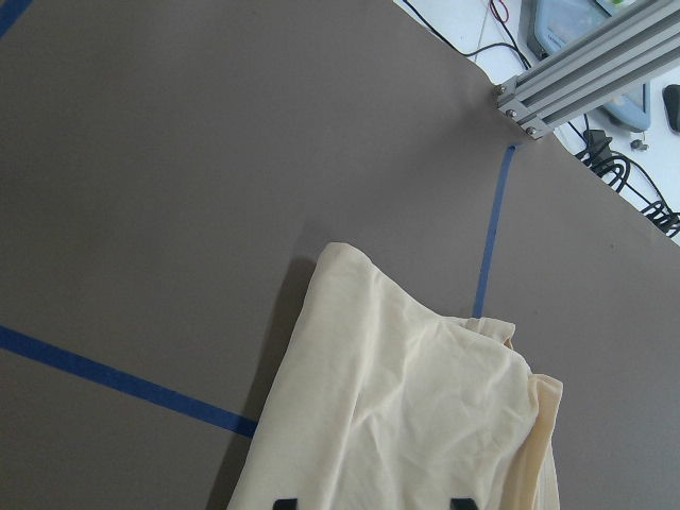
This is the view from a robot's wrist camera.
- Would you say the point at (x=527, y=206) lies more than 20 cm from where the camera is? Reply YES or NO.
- YES.
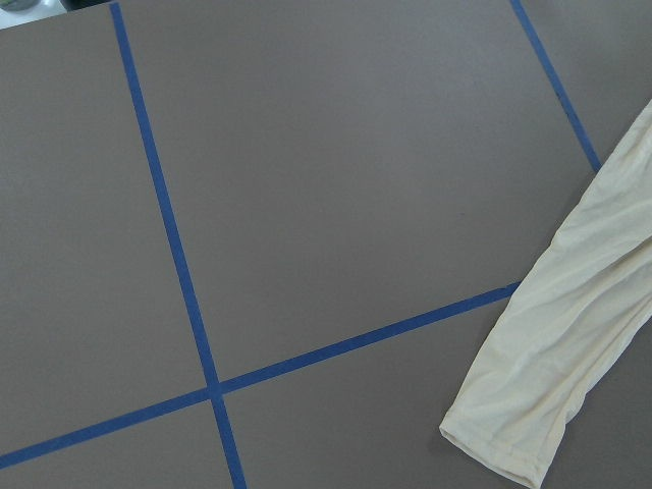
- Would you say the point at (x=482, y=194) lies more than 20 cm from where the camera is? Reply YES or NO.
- YES.
